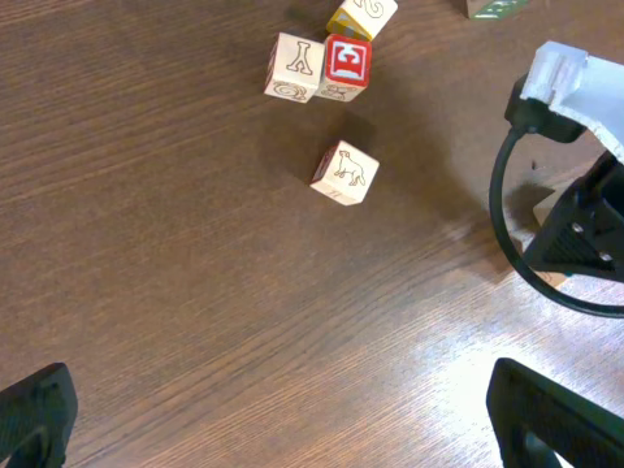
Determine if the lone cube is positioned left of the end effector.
No.
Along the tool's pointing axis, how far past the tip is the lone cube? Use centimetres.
Around 18.8 centimetres.
